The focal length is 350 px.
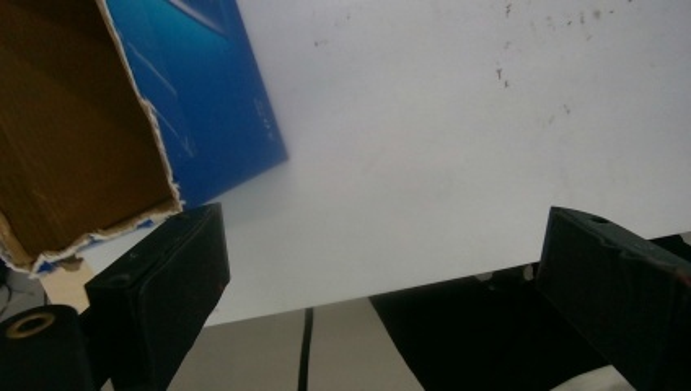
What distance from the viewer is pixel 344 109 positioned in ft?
0.947

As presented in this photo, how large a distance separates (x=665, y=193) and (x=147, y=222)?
0.366 meters

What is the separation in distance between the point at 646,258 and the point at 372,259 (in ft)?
0.856

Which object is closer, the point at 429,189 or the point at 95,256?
the point at 429,189

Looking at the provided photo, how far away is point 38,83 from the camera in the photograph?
0.658ft

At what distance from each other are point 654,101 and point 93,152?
39.8 centimetres

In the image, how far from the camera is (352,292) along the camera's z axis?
0.328 m

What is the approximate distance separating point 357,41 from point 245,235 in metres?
0.194

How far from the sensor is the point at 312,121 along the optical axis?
293mm

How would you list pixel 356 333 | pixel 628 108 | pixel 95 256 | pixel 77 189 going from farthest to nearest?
pixel 356 333 → pixel 95 256 → pixel 628 108 → pixel 77 189

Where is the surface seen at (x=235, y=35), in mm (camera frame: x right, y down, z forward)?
(-78, -116, 253)

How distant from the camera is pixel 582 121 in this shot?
27.3cm

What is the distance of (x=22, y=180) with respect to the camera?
0.181 meters

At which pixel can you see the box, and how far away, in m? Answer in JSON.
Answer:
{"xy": [98, 123], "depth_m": 0.230}

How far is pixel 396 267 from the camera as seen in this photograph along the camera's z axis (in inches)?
12.53

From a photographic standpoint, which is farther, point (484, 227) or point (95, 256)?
point (95, 256)

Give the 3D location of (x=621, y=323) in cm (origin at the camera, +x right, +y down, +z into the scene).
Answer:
(5.5, 2.5, 6.9)

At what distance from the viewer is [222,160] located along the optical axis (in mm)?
186
